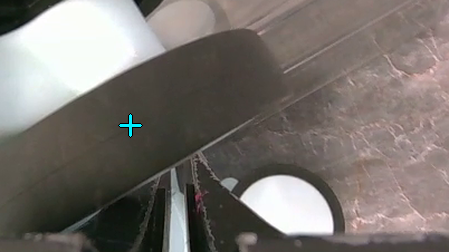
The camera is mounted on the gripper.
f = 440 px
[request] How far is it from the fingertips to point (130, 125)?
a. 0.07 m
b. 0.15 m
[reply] a
